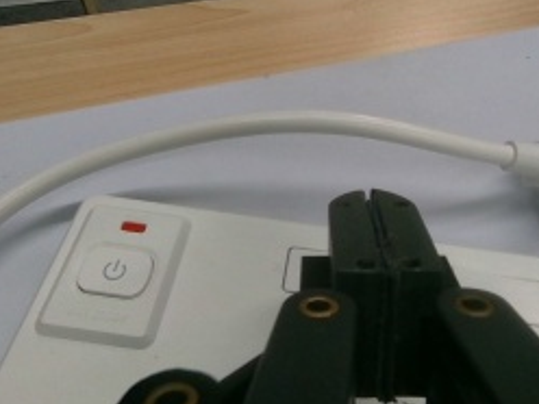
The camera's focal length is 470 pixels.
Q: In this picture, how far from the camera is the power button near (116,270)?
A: 12.3 cm
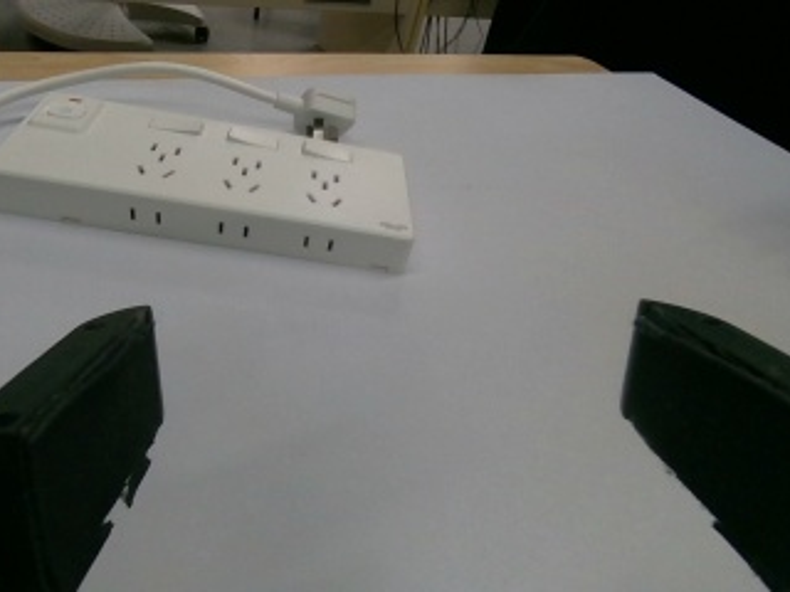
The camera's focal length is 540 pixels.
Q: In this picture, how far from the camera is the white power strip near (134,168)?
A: 27.4 cm
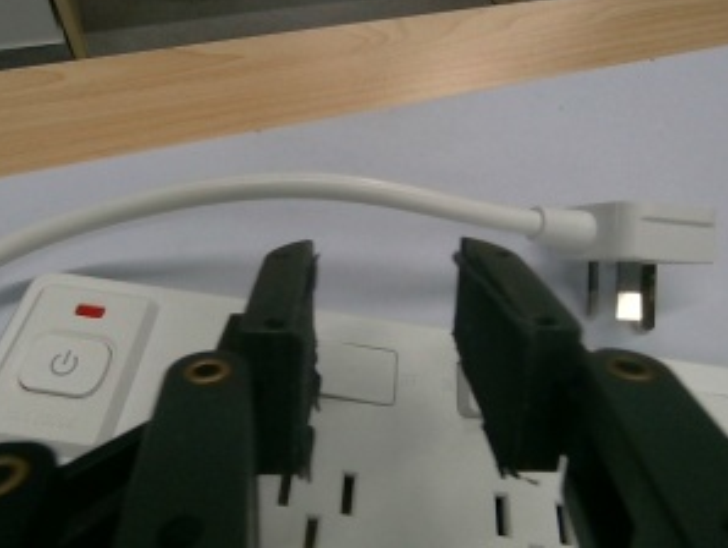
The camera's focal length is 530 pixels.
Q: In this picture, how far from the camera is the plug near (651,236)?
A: 14.5 cm
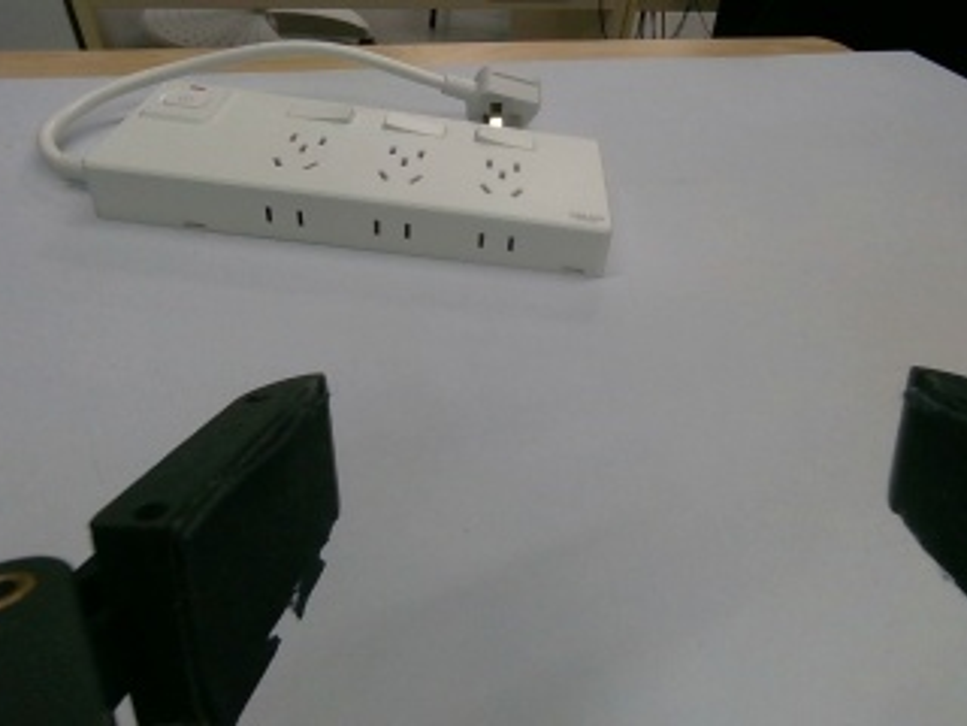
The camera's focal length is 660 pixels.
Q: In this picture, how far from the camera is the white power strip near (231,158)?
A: 27.3 cm
